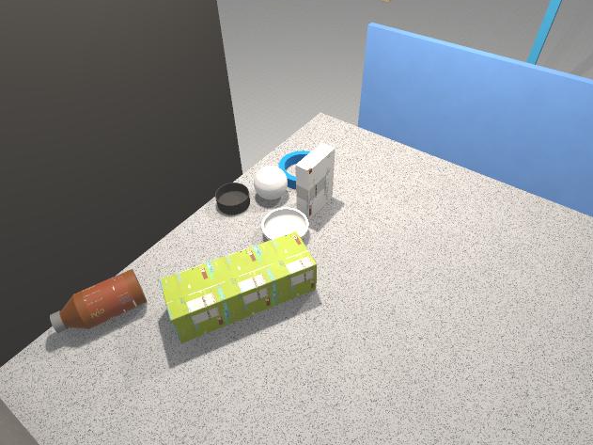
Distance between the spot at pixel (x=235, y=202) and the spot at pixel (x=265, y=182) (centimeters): 8.0
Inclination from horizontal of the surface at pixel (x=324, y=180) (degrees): 90
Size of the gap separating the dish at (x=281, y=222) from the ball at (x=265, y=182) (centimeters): 3.2
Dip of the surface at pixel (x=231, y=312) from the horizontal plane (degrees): 90
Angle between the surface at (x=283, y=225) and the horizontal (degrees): 0
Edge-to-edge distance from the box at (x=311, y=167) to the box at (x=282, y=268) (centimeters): 8.8
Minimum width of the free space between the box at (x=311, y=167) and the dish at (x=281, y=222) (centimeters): 0.8
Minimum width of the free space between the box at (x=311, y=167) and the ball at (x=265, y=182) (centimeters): 4.1
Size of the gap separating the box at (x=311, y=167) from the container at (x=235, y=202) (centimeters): 9.7
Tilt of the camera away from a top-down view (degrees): 43
